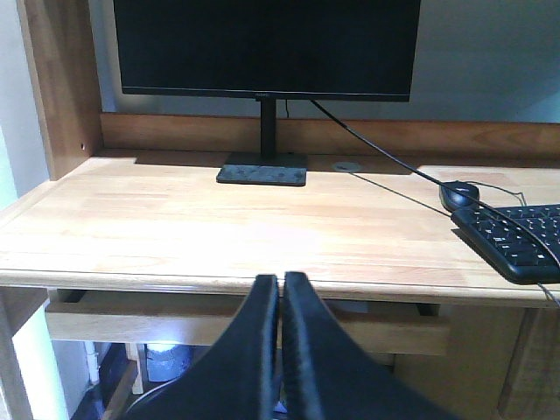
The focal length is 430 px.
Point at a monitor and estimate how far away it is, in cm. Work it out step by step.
Pixel: (262, 48)
Edge pixels: (124, 92), (409, 92)
Size in the image = 409 - 124 = 285 px
Physical size ≈ 53.3 cm
Depth = focal length · physical size / size in the image = 430 · 53.3 / 285 = 80.4 cm
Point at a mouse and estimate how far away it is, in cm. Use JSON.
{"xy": [456, 197], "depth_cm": 72.8}
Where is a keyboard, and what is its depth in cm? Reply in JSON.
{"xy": [516, 236], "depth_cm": 58.7}
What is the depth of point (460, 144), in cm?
99.4
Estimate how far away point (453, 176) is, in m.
0.885
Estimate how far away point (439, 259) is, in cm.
58.6
